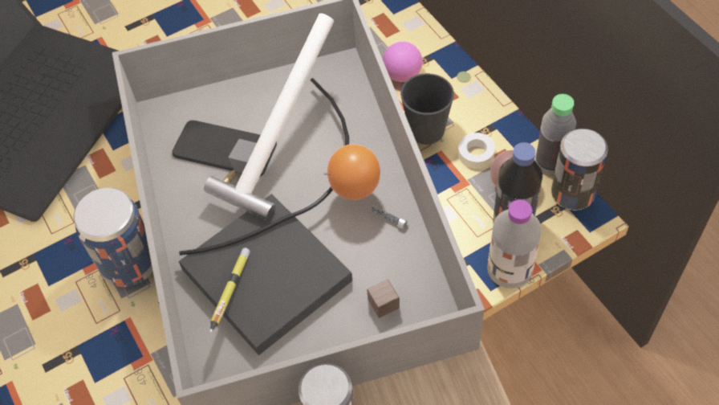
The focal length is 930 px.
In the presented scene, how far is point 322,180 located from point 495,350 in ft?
2.319

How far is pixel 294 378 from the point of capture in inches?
46.80

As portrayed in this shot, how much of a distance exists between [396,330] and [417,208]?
28.7cm

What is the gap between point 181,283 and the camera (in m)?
1.361

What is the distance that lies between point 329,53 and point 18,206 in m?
0.566

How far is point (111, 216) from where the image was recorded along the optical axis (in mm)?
1266

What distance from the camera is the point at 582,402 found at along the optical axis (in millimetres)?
1887

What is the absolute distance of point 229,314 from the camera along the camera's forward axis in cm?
129.9

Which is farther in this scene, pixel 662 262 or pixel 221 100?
pixel 662 262

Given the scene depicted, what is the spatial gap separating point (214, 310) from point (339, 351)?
25.3 centimetres

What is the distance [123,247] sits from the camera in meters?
1.280

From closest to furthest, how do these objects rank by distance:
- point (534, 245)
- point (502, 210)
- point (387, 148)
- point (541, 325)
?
point (534, 245), point (502, 210), point (387, 148), point (541, 325)

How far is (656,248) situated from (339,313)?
69.0cm

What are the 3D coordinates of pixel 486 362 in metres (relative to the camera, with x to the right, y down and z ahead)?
(0.175, 0.219, 1.272)

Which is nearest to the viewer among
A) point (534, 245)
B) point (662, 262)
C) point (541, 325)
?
point (534, 245)

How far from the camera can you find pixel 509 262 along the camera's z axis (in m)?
1.275

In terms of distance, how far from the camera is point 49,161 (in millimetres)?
1489

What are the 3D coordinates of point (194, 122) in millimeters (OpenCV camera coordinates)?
(-270, -131, 1516)

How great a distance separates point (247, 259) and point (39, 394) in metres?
0.339

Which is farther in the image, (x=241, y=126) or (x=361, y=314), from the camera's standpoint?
(x=241, y=126)

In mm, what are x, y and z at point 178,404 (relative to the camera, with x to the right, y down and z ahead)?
(-247, 275, 1263)

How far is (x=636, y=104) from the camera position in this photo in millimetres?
1535
